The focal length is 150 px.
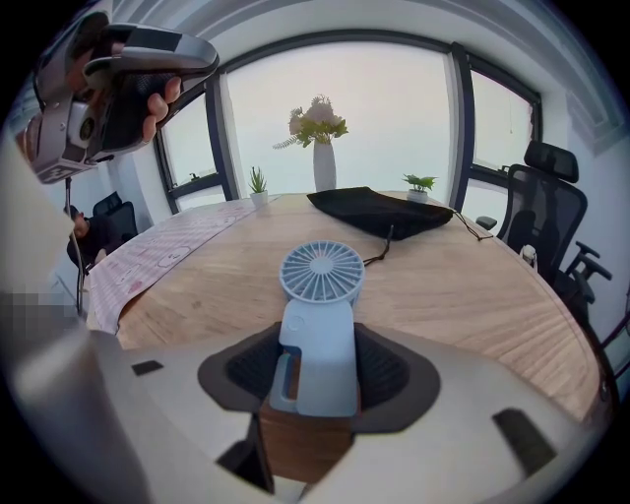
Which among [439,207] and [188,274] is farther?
[439,207]

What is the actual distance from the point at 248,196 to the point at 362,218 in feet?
3.872

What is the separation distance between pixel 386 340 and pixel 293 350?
0.186 feet

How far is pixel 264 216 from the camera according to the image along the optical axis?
40.1cm

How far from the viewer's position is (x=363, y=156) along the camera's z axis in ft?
2.837

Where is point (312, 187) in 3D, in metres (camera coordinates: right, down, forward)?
(-0.039, -0.471, 1.034)

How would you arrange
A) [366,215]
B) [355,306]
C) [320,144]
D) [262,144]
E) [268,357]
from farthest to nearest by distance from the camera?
[262,144] > [320,144] > [366,215] > [355,306] > [268,357]

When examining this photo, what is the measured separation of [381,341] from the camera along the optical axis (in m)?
0.065

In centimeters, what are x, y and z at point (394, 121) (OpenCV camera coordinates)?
(48.7, -83.3, 70.5)

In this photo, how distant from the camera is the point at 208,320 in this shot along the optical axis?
124 mm

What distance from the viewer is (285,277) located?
0.379ft

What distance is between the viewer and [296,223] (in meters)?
0.324

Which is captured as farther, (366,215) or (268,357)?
(366,215)

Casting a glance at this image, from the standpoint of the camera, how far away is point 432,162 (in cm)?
78.1

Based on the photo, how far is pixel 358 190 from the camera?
501 millimetres

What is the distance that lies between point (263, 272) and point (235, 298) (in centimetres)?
4.9

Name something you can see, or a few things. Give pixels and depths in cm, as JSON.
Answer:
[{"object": "pale-blue plastic handheld fan", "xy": [320, 324], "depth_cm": 8.9}]

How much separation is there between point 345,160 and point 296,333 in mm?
1073
